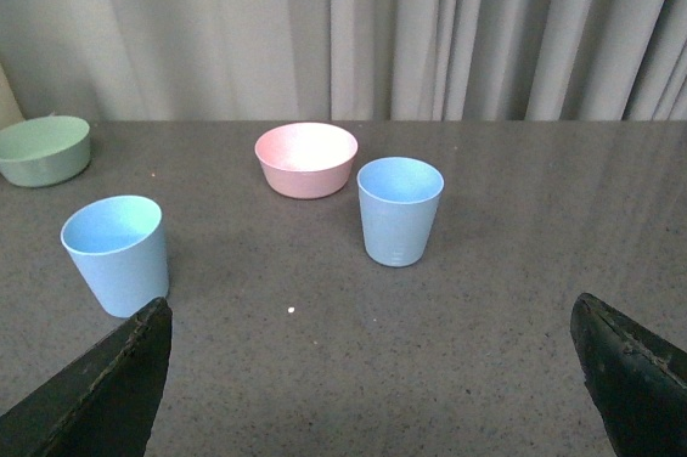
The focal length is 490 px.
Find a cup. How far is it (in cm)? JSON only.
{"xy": [112, 237], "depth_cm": 42.2}
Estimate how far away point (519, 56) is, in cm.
70.9
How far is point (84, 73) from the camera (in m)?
0.738
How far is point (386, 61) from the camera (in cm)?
70.5
